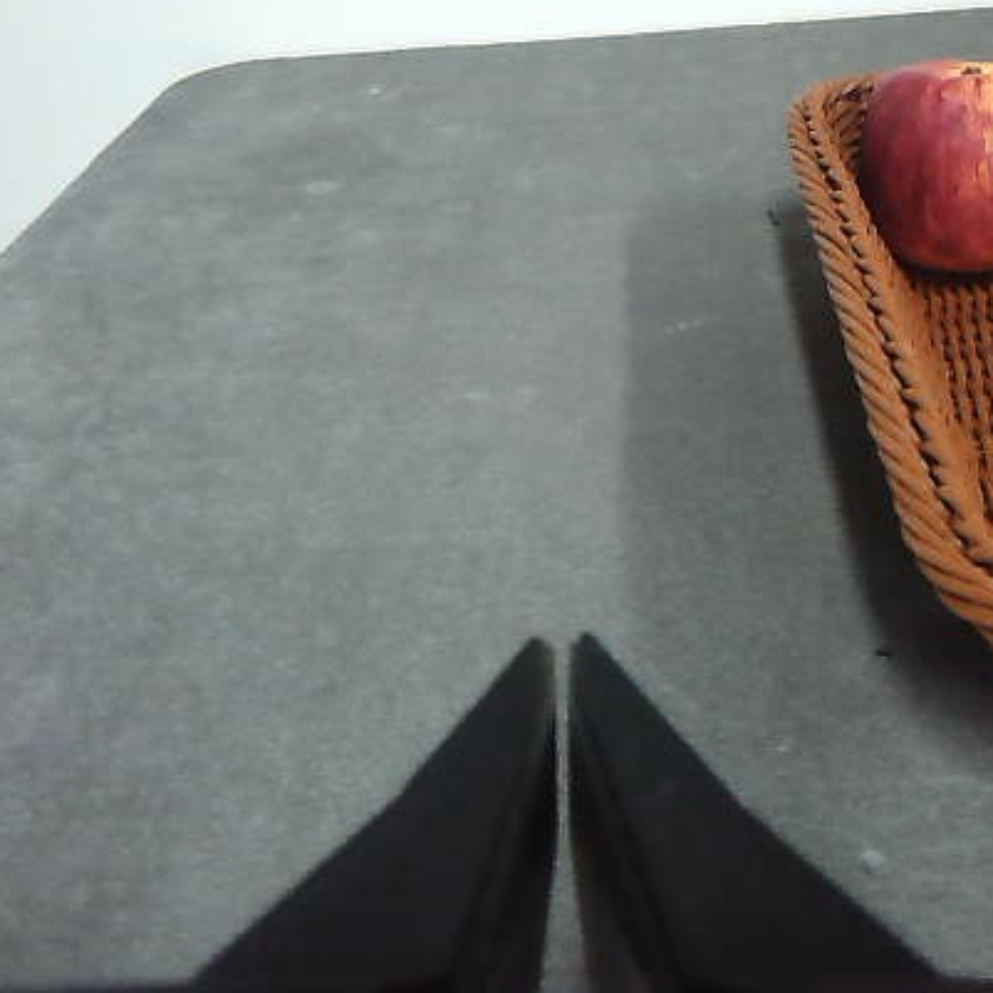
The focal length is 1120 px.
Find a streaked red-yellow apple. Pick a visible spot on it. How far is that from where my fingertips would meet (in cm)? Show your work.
Where the fingertips would meet: at (572, 670), depth ≈ 12.3 cm
Streaked red-yellow apple: at (971, 139), depth ≈ 35.6 cm
Forward = object depth - fingertip depth = 35.6 - 12.3 = 23.3 cm
Right of the fingertips ≈ 12.8 cm
Down from the fingertips ≈ -11.2 cm
Straight-line distance = sqrt(forward^2 + right^2 + down^2) = sqrt(23.3^2 + 12.8^2 + (-11.2)^2) = 28.8 cm
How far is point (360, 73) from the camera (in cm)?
69.1
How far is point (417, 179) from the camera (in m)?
0.536
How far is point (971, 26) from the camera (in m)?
0.663
